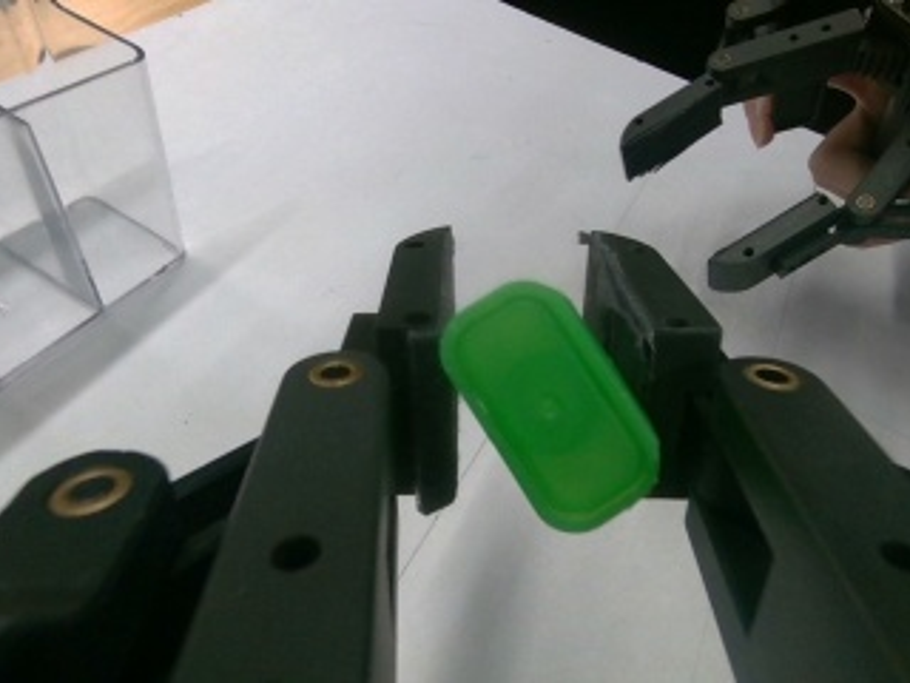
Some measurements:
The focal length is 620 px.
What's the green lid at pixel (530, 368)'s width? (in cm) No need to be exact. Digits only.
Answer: 2
